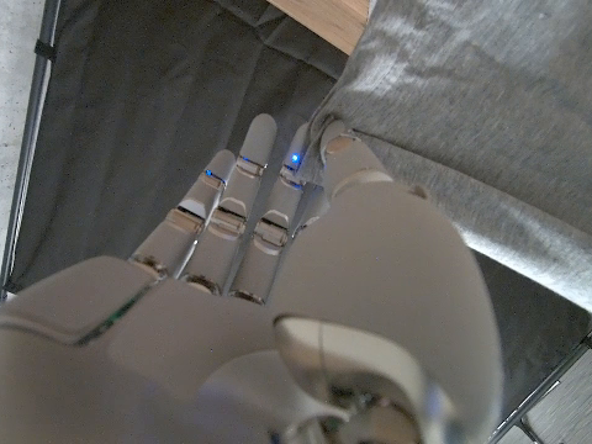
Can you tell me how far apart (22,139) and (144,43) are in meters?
0.33

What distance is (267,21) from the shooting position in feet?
1.77

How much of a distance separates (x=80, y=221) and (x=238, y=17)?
538mm

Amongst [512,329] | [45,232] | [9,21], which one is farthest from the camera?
[512,329]

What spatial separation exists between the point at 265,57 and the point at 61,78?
0.42 metres

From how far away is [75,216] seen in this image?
58.5cm

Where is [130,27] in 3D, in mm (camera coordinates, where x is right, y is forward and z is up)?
(-325, 508, 349)

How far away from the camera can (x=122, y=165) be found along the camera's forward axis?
1.872 ft

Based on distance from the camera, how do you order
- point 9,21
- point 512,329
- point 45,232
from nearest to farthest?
point 9,21, point 45,232, point 512,329

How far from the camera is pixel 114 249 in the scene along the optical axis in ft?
2.02

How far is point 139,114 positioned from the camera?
54.8cm

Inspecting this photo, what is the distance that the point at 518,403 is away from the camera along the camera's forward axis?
0.94 metres

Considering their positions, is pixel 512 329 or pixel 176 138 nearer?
pixel 176 138

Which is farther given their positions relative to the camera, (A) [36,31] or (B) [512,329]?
(B) [512,329]

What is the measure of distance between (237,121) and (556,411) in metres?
2.20

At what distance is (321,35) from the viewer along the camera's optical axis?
550mm

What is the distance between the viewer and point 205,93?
0.56 m

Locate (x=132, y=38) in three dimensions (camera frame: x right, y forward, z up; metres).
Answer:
(-0.323, 0.513, 0.333)

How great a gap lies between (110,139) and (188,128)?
0.559ft

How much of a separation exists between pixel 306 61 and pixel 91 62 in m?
0.43

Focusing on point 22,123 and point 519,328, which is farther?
point 519,328

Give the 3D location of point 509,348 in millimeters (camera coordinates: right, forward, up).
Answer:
(624, 874, -347)

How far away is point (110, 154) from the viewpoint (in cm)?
56.1
